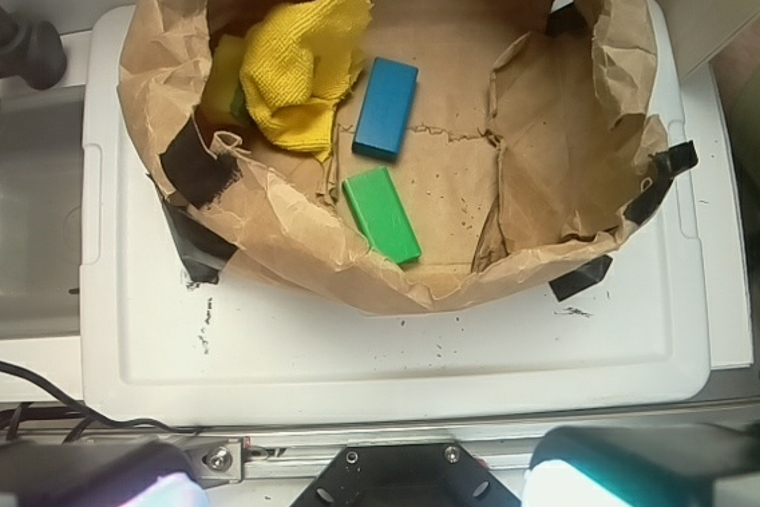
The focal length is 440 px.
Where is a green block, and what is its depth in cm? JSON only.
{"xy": [372, 194], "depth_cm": 27.1}
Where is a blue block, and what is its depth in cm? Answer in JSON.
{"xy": [387, 106], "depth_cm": 27.2}
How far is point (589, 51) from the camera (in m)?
0.260
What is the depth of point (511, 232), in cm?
26.9
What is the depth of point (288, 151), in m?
0.285
